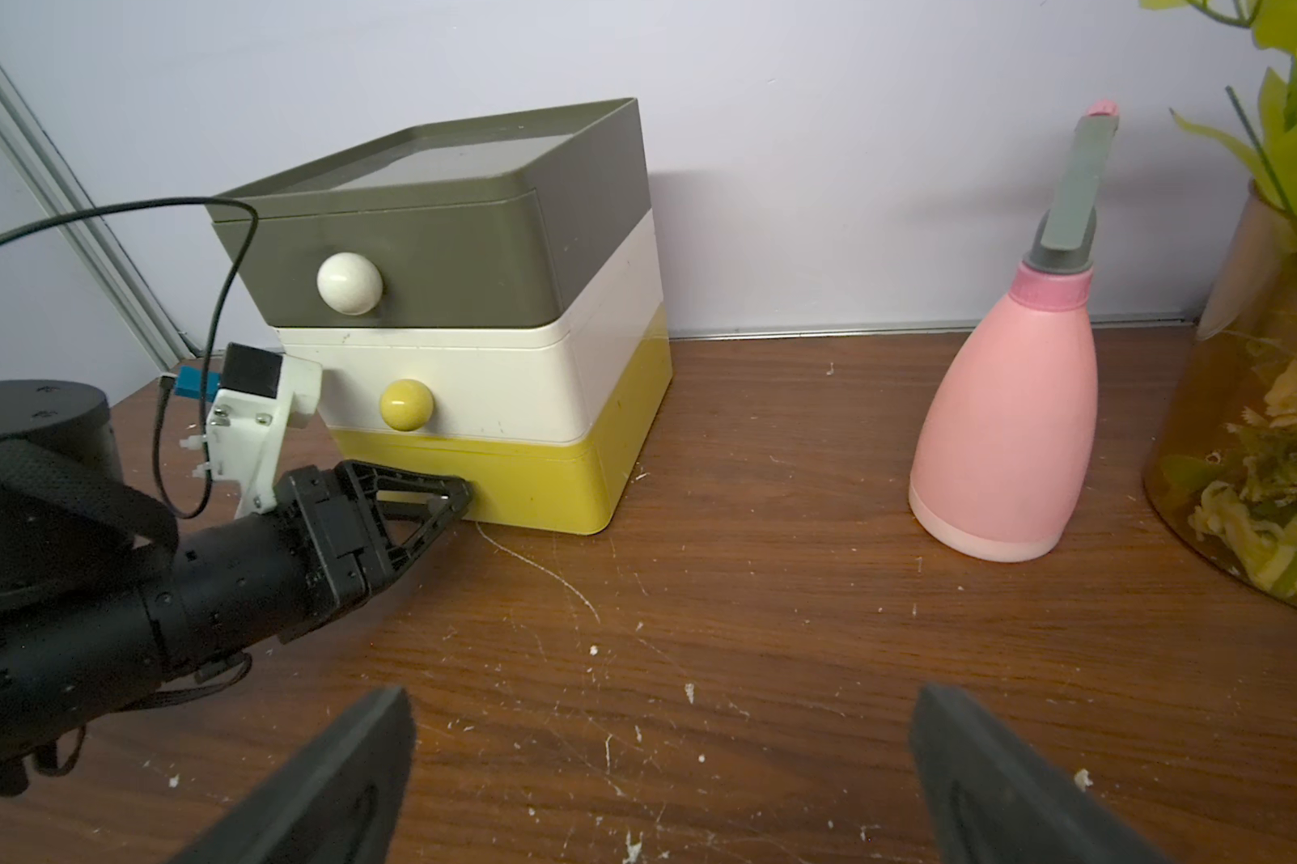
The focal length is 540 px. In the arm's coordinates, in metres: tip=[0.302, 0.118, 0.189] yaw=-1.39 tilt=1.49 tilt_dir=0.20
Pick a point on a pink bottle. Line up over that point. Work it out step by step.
Pink bottle: pixel (1006, 419)
Spot straight below the gripper: below the picture
Error right in the picture ≈ 0.166 m
Error up in the picture ≈ 0.176 m
Picture right, in the arm's axes = (cos(yaw), sin(yaw)) = (cos(-1.39), sin(-1.39)) = (0.180, -0.984)
Picture up, in the arm's axes = (-sin(yaw), cos(yaw)) = (0.984, 0.180)
Move = error right × picture right + error up × picture up = 0.166 × (0.180, -0.984) + 0.176 × (0.984, 0.180) = (0.203, -0.132) m
New position = tip + move = (0.302, 0.118) + (0.203, -0.132) = (0.505, -0.014) m
Distance to move = √(0.203² + (-0.132)²) = 0.242 m
Lined up already (within 0.02 m)? 0.242 ≥ 0.02, so no
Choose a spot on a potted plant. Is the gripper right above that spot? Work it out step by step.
Potted plant: pixel (1283, 428)
Spot straight below the gripper: below the picture
Error right in the picture ≈ 0.283 m
Error up in the picture ≈ 0.160 m
Picture right, in the arm's axes = (cos(yaw), sin(yaw)) = (cos(-1.39), sin(-1.39)) = (0.180, -0.984)
Picture up, in the arm's axes = (-sin(yaw), cos(yaw)) = (0.984, 0.180)
Move = error right × picture right + error up × picture up = 0.283 × (0.180, -0.984) + 0.160 × (0.984, 0.180) = (0.208, -0.250) m
New position = tip + move = (0.302, 0.118) + (0.208, -0.250) = (0.510, -0.132) m
Distance to move = √(0.208² + (-0.250)²) = 0.325 m
Lined up (within 0.02 m)? 0.325 ≥ 0.02, so no
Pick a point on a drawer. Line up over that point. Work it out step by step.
Drawer: pixel (493, 260)
Spot straight below the gripper: below the picture
Error right in the picture ≈ -0.071 m
Error up in the picture ≈ 0.205 m
Picture right, in the arm's axes = (cos(yaw), sin(yaw)) = (cos(-1.39), sin(-1.39)) = (0.180, -0.984)
Picture up, in the arm's axes = (-sin(yaw), cos(yaw)) = (0.984, 0.180)
Move = error right × picture right + error up × picture up = -0.071 × (0.180, -0.984) + 0.205 × (0.984, 0.180) = (0.189, 0.107) m
New position = tip + move = (0.302, 0.118) + (0.189, 0.107) = (0.491, 0.225) m
Distance to move = √(0.189² + 0.107²) = 0.217 m
Lined up already (within 0.02 m)? 0.217 ≥ 0.02, so no
